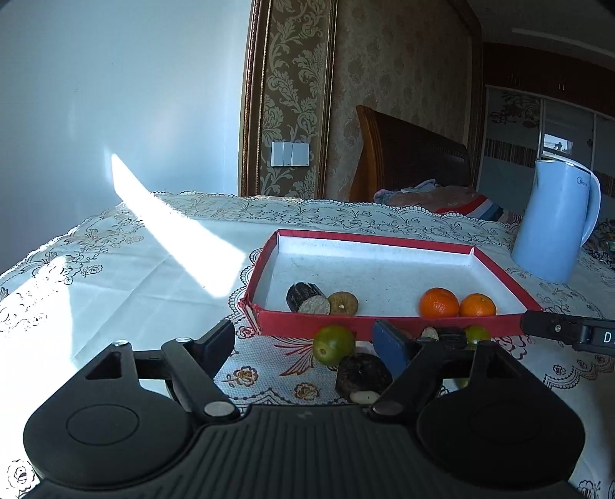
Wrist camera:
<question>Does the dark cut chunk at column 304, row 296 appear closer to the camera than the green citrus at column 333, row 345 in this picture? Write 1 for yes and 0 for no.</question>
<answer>0</answer>
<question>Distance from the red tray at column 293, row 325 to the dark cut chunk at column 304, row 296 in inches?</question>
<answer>1.1 inches</answer>
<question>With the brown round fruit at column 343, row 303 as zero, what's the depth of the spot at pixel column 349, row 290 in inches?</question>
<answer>2.7 inches</answer>
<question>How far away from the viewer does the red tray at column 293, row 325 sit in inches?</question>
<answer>9.0 inches</answer>
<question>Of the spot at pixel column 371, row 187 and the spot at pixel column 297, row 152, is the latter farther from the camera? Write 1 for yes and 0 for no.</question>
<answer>0</answer>
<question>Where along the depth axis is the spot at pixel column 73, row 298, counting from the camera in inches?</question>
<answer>9.6 inches</answer>
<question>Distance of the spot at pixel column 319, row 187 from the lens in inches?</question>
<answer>45.6 inches</answer>
